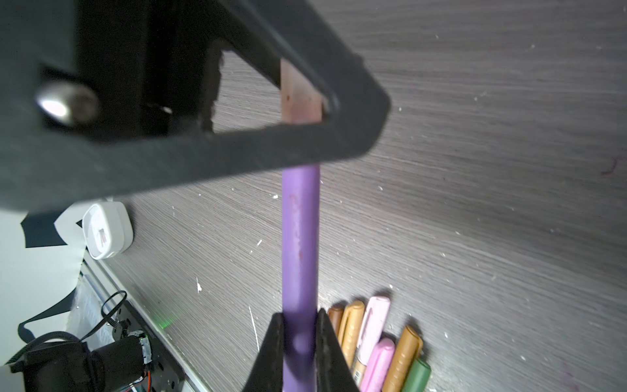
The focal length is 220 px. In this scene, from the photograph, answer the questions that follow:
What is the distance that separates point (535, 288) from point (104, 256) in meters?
0.589

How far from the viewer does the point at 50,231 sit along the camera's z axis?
0.467 meters

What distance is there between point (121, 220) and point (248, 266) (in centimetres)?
30.4

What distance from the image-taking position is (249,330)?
27.2 centimetres

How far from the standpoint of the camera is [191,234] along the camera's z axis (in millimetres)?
340

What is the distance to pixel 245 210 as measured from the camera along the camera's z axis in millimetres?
289

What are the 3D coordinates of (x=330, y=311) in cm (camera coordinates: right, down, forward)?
(3.0, 10.3, 21.2)

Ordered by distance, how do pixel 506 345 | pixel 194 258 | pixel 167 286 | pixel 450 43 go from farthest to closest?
pixel 167 286, pixel 194 258, pixel 450 43, pixel 506 345

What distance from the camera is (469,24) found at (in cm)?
18.4

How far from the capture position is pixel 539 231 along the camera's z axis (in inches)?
6.08

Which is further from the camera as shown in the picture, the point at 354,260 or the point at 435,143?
the point at 354,260

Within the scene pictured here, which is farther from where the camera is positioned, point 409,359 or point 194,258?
point 194,258

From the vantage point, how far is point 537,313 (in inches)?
5.98

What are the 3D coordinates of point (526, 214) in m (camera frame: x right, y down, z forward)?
(0.164, 0.011, 0.158)

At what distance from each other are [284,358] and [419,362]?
157 millimetres

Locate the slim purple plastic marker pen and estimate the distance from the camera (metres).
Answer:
(300, 238), 0.080 metres

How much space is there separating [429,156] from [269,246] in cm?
18.9

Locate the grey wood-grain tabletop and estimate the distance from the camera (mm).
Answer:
[475, 135], 176 mm

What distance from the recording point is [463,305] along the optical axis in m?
0.172
